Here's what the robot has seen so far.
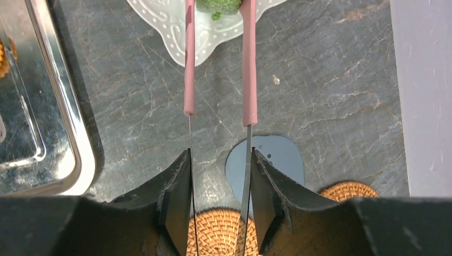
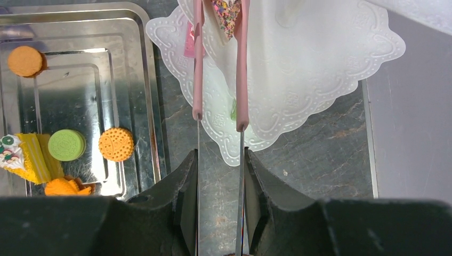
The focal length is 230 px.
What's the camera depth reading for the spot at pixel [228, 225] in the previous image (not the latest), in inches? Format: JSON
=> {"result_in": 9.1}
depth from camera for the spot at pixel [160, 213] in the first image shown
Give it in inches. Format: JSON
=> {"result_in": 2.5}
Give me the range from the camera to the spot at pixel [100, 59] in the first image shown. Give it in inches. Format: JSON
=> {"result_in": 7.9}
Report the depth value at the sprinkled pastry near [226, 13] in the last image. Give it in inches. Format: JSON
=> {"result_in": 7.2}
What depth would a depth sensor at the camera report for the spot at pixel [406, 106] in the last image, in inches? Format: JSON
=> {"result_in": 14.2}
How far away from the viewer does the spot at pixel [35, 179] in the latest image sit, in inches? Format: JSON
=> {"result_in": 11.7}
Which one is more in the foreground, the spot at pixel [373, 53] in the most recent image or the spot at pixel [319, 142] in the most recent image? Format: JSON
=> {"result": "spot at pixel [373, 53] in the most recent image"}
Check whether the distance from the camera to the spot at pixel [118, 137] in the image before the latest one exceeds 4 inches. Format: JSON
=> {"result": true}
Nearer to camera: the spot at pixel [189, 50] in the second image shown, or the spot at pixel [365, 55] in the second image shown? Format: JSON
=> {"result": "spot at pixel [365, 55] in the second image shown"}
